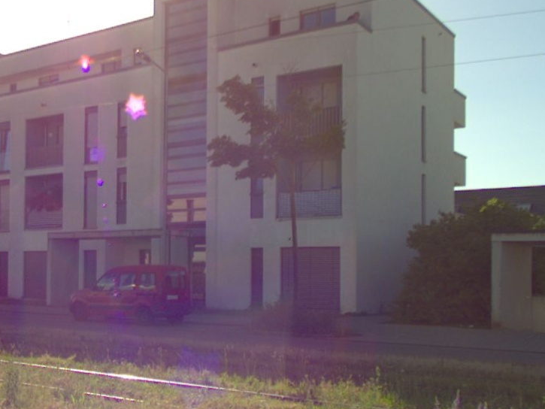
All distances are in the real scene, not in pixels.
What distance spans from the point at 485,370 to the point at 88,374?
19.9ft

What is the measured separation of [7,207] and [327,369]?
1052 inches

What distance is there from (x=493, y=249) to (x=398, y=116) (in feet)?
28.6

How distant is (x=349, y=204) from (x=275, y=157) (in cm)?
755

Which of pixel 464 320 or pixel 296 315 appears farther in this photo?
pixel 464 320

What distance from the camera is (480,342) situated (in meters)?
18.5

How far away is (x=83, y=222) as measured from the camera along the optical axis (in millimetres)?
32428

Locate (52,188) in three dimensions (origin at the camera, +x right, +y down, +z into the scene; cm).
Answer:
(-990, -77, 3306)

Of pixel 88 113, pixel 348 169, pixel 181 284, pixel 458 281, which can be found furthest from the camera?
pixel 88 113

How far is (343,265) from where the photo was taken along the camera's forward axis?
26784 mm

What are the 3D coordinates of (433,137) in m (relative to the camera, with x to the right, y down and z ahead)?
(6.66, -2.75, 34.91)

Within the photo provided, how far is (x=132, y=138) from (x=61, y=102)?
467 cm

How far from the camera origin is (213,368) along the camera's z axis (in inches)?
445

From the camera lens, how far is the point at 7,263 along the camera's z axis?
113ft

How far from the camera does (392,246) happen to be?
29.9m

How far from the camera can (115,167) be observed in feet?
104

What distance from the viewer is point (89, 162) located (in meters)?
32.8

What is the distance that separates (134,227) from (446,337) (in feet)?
50.8

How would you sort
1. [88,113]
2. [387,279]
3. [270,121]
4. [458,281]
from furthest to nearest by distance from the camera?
[88,113] → [387,279] → [458,281] → [270,121]

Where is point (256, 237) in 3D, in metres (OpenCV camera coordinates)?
(-0.64, 1.20, 28.42)

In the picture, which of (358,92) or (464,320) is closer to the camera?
(464,320)

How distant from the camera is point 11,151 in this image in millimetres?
34728

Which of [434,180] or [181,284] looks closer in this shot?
[181,284]
